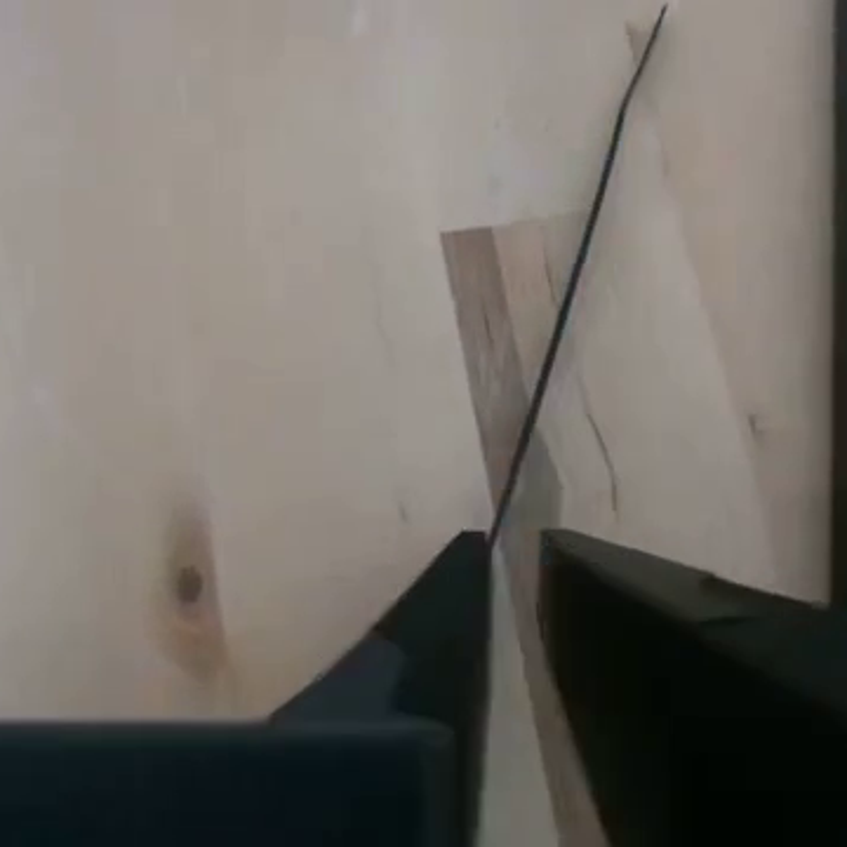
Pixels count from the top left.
<question>How far the fingers are from the thin black looped ziptie (cm)? Return JSON.</question>
<answer>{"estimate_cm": 5.1}</answer>
